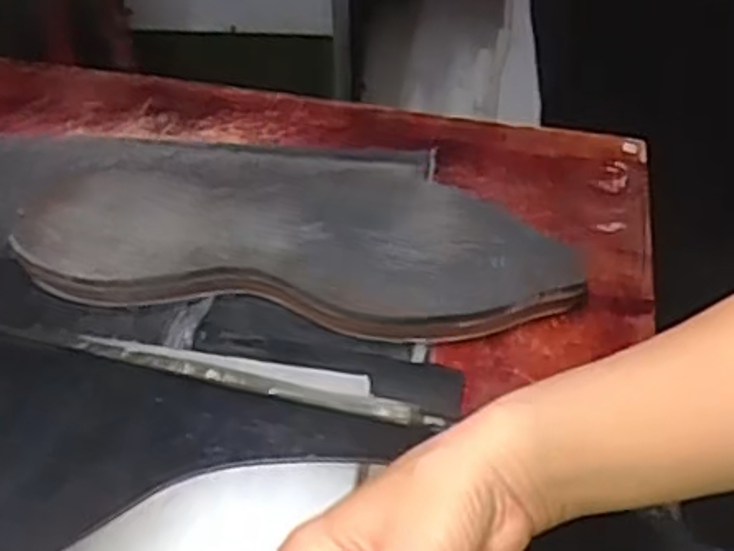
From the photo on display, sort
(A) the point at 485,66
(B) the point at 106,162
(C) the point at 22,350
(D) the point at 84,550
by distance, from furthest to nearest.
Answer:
(A) the point at 485,66 → (B) the point at 106,162 → (C) the point at 22,350 → (D) the point at 84,550

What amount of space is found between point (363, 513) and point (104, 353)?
191 millimetres

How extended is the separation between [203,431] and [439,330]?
14.6cm

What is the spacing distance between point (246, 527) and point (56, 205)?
241mm

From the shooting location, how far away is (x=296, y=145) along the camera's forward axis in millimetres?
623

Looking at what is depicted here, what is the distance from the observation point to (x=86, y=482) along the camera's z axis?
0.398 meters

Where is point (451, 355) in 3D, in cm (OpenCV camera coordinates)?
(4.6, 4.4, 50.4)

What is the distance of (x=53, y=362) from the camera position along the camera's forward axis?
0.438m

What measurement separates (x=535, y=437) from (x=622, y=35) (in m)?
0.999

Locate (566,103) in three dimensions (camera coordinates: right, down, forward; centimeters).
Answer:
(26.3, -22.7, 122.6)

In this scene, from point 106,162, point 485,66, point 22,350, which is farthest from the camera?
point 485,66

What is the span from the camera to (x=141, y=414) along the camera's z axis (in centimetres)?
42.1

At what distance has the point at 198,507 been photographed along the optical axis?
390mm

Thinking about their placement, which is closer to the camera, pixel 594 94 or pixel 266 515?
pixel 266 515

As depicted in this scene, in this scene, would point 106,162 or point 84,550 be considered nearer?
point 84,550

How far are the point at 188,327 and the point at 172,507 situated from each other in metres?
0.126

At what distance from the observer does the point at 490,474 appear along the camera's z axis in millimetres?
313

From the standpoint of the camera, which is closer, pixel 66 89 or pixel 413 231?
pixel 413 231

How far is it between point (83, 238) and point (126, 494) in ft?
0.566

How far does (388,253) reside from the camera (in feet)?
1.689

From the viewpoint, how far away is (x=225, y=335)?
0.504m

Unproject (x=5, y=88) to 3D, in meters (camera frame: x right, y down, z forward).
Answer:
(-0.264, -0.137, 0.660)

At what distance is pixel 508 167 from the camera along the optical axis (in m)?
0.613
